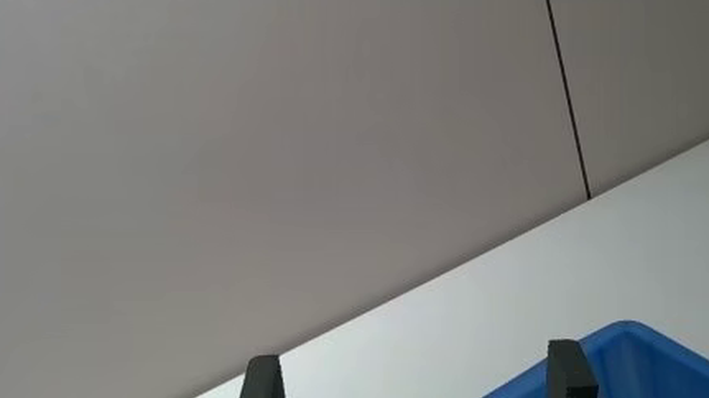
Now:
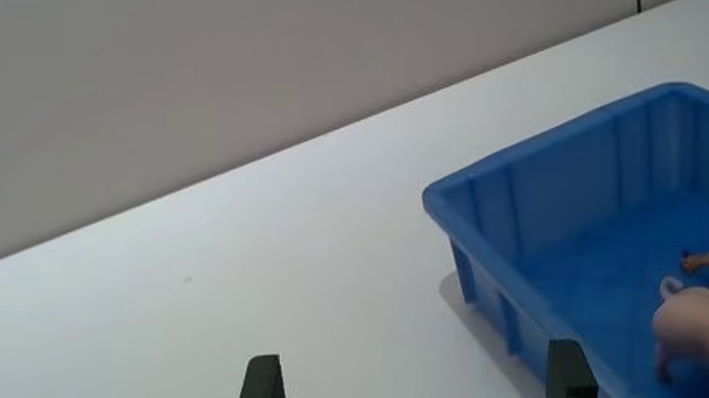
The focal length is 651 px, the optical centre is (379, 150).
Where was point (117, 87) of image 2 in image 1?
[43, 333]
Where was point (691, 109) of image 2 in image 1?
[646, 354]
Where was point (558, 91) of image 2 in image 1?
[513, 296]
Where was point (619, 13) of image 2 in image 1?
[569, 200]
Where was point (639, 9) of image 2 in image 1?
[588, 194]
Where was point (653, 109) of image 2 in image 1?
[607, 355]
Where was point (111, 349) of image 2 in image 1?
out of view
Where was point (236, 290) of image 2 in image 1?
out of view
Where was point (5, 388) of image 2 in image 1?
out of view
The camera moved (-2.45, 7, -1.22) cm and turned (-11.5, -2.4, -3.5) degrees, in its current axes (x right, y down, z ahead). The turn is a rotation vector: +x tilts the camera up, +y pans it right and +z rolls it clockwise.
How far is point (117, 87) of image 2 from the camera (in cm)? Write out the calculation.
Same point in image 1: (43, 333)
Lens distortion: small
Corrected for the turn = (43, 333) rotated by (11.5, 2.4, 3.5) degrees = (81, 177)
Disparity in y = 177 − 87 = 90 px
Pixels from centre = 177 − 150 = 27 px
Depth = (focal length × move down − pixels from centre × move ahead) ÷ disparity = (651 × 7 − 27 × (-1.22)) ÷ 90 = (4557 − (-32.94)) ÷ 90 = 4589.94 ÷ 90 = 51.0 cm
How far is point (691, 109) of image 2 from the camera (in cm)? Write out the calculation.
Same point in image 1: (646, 354)
Lens distortion: small
Corrected for the turn = (646, 354) rotated by (11.5, 2.4, 3.5) degrees = (657, 236)
Disparity in y = 236 − 109 = 127 px
Pixels from centre = 236 − 150 = 86 px
Depth = (focal length × move down − pixels from centre × move ahead) ÷ disparity = (651 × 7 − 86 × (-1.22)) ÷ 127 = (4557 − (-104.92)) ÷ 127 = 4661.92 ÷ 127 = 36.7 cm
